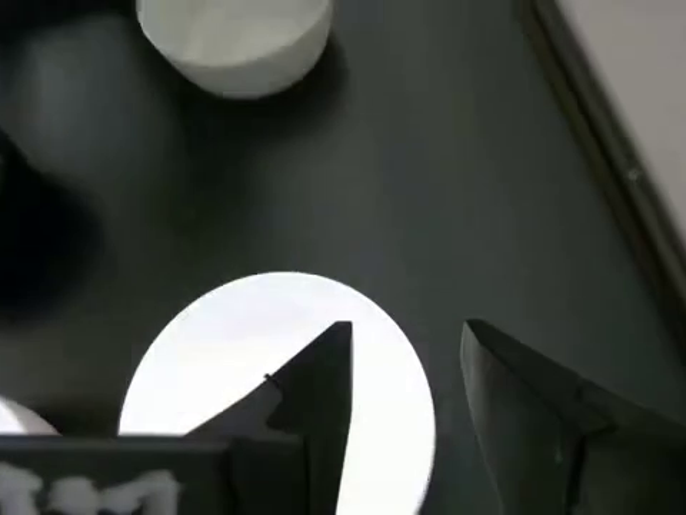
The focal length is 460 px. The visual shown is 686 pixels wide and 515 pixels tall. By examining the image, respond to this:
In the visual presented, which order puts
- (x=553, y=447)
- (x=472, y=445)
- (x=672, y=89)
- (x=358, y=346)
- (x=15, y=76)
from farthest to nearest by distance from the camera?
(x=15, y=76) > (x=672, y=89) > (x=472, y=445) > (x=358, y=346) > (x=553, y=447)

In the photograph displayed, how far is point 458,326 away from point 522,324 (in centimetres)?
4.5

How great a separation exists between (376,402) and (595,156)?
25.8 centimetres

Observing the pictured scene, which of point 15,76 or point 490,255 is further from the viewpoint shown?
point 15,76

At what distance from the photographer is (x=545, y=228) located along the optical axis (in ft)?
1.118

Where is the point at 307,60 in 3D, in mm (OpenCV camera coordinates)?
(-29, -165, 391)

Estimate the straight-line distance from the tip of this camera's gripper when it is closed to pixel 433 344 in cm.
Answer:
22.1

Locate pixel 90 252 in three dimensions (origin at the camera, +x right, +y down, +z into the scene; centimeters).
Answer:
(-20.1, -0.4, 37.7)

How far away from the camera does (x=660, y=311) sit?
306 mm

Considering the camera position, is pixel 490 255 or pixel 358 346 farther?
pixel 490 255

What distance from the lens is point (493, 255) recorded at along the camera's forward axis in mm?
338

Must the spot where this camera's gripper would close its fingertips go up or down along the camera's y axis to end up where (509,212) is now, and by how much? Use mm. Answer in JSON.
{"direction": "up", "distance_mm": 53}

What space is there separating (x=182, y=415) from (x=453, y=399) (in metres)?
0.169

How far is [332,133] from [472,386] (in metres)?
0.326

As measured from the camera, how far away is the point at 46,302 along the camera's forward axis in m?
0.365

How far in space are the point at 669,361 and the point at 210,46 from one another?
448mm

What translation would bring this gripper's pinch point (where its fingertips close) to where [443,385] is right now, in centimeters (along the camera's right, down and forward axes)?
(5.3, 6.7, 20.1)

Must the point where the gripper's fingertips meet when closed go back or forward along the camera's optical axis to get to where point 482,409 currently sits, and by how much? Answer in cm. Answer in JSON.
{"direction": "back", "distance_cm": 1.8}

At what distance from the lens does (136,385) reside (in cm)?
25.7

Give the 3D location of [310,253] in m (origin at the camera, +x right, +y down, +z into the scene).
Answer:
(-0.024, -0.003, 0.355)

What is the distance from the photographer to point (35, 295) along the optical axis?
369 millimetres

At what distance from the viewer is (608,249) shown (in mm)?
329

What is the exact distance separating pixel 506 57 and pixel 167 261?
1.094ft

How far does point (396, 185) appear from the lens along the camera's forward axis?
14.46 inches

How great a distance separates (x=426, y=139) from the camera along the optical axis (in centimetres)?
37.9

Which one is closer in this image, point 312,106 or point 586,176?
point 586,176

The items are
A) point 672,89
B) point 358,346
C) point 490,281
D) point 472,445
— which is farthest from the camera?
point 672,89
